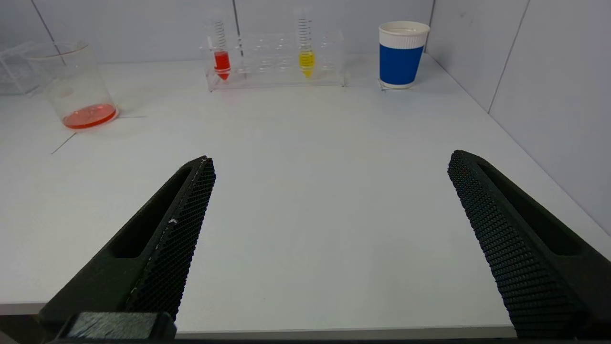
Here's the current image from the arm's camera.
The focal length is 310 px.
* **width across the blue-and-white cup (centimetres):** 6.4
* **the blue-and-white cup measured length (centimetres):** 11.1
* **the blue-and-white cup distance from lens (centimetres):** 45.6
